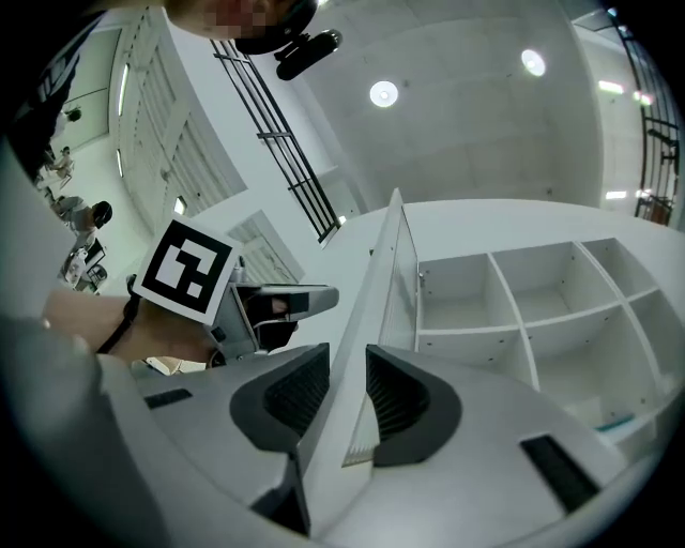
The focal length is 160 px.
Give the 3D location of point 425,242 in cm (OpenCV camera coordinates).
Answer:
(61.6, -20.4, 116.3)

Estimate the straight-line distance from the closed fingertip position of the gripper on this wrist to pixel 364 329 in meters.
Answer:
0.04

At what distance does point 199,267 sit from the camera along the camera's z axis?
0.09 m

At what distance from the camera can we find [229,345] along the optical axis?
0.346 feet

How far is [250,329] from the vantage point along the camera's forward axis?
119mm

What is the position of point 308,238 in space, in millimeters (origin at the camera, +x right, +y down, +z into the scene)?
(-413, -347, 1775)

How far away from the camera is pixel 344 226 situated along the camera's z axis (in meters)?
2.42

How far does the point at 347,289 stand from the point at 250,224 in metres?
1.42

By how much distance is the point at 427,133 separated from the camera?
2995 millimetres

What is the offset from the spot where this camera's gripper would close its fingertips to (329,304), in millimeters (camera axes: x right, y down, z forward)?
(-12, -12, 75)

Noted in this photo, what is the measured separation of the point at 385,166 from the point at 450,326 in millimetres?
4441

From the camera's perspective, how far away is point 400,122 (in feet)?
9.83

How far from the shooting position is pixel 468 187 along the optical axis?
3419 millimetres

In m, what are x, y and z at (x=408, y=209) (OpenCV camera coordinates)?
(0.779, -0.740, 1.863)

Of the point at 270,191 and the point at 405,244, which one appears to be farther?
the point at 270,191

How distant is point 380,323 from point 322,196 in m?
2.65

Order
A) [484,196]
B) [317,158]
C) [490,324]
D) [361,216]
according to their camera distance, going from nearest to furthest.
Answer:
[490,324] → [361,216] → [317,158] → [484,196]

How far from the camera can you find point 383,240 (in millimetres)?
251

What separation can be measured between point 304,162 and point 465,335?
2774mm

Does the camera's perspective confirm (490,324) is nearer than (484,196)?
Yes

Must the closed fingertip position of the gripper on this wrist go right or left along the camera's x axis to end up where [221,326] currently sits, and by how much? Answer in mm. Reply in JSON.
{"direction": "left", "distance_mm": 87}

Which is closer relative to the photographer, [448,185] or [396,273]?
[396,273]

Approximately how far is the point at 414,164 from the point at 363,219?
2.86m

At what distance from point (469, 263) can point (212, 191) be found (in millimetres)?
2639

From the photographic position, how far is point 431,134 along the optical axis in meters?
2.97

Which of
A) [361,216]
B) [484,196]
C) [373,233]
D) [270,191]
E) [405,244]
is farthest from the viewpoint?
[484,196]

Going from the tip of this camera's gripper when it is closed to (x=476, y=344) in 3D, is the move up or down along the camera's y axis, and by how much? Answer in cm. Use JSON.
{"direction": "down", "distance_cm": 15.0}
